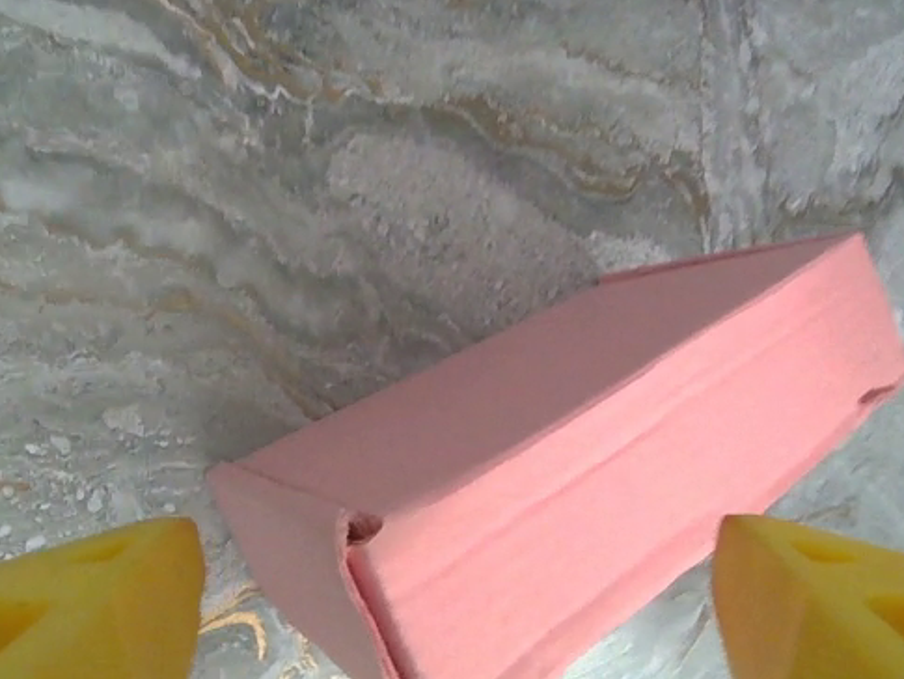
Identify whether the pink box at (584, 452) is left or right of the gripper in the image.
Pretty sure it's right.

fingertips to the pink box at (584, 452), forward component along the approach axis only? I need it in m.
Roughly 0.038 metres ahead of the tips.

